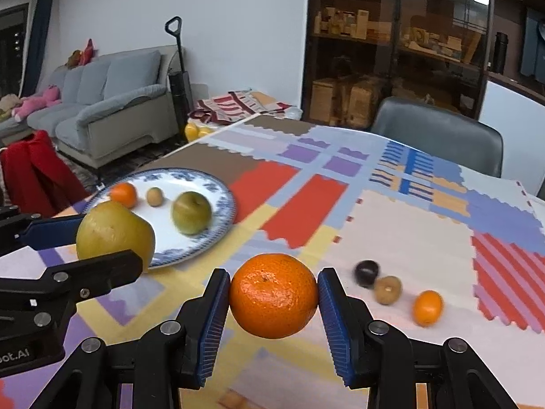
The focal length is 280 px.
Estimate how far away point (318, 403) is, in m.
0.17
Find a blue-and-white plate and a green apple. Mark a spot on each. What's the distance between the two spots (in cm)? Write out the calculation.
Blue-and-white plate: pixel (173, 247), depth ≈ 28.6 cm
Green apple: pixel (191, 213), depth ≈ 28.9 cm
Gap in the image plane ≈ 4.3 cm
Depth gap = 28.9 - 28.6 = 0.3 cm
Straight-line distance = √(gap in the image plane² + depth gap²) = √(4.3² + 0.3²) = 4.3 cm
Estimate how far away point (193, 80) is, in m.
1.94
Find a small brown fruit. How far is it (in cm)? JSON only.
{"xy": [387, 288], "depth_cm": 23.4}
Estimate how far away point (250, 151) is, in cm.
52.3
